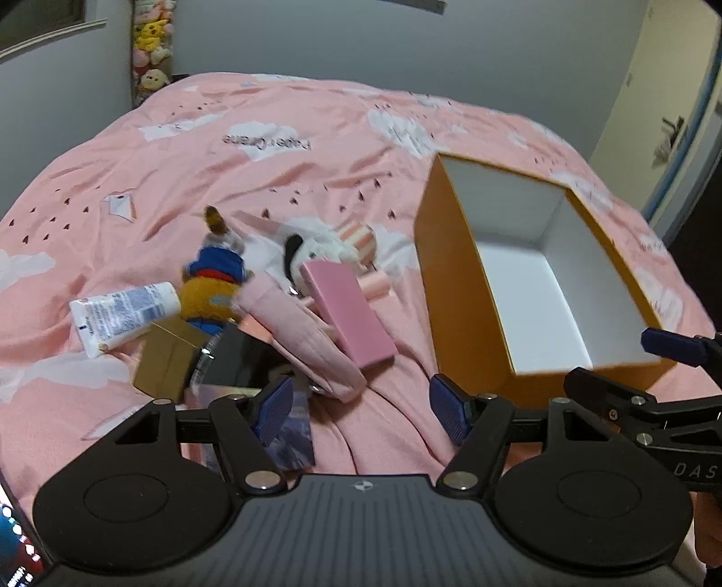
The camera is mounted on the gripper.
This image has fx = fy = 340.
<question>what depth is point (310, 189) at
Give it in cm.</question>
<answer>about 49.2 centimetres</answer>
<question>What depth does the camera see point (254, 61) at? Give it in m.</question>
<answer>about 1.371 metres</answer>
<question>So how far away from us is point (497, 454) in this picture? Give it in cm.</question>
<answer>about 6.9 centimetres</answer>
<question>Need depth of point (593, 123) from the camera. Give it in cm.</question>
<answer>about 154.3 centimetres</answer>
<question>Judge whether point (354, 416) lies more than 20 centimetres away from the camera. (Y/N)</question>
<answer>Y</answer>
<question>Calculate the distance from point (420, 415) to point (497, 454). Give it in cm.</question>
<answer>about 21.8 centimetres</answer>
